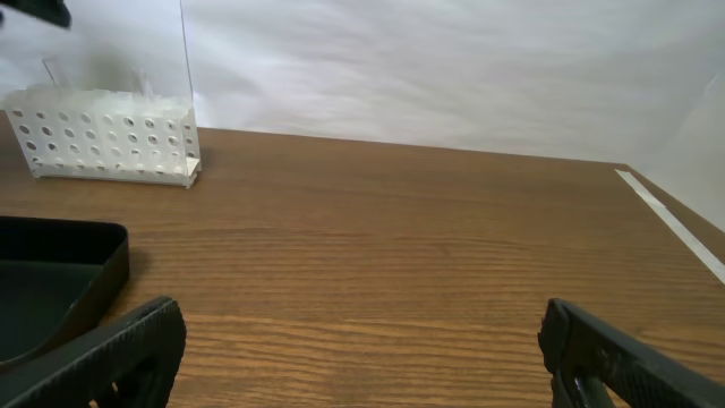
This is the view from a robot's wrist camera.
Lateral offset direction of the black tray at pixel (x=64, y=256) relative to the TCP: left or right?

Left

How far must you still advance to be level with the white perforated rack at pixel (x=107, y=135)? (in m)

0.302 m

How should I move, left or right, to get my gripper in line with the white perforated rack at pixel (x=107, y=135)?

Left

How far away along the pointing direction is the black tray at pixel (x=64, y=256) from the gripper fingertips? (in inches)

6.2 in

